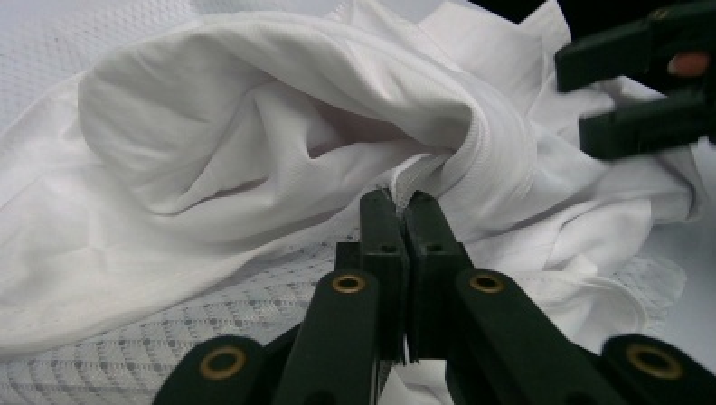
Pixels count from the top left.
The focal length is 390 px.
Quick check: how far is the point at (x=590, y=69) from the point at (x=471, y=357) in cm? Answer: 18.0
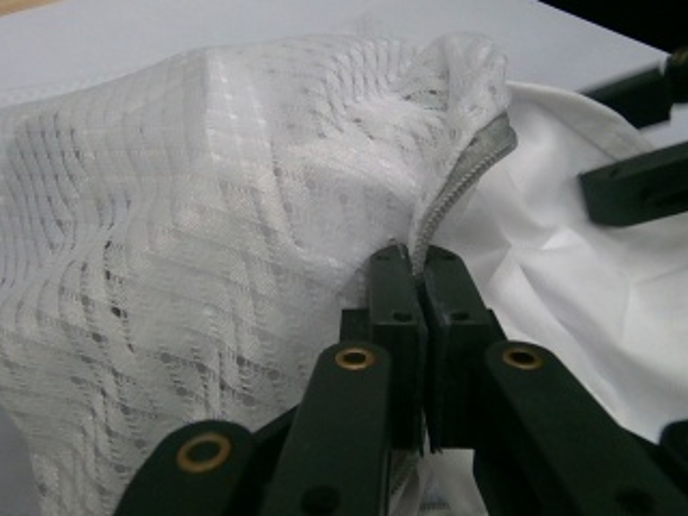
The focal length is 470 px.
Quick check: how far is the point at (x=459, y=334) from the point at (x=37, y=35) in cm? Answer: 34.1
